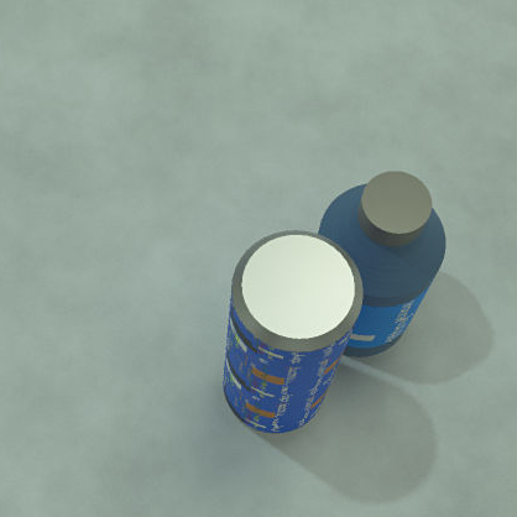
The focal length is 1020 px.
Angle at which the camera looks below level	65 deg
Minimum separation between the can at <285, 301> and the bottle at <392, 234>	0.3 inches
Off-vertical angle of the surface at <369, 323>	0 deg
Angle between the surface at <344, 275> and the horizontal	1 deg
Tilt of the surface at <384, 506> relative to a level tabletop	0 deg
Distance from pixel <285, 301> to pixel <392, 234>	2.5 inches
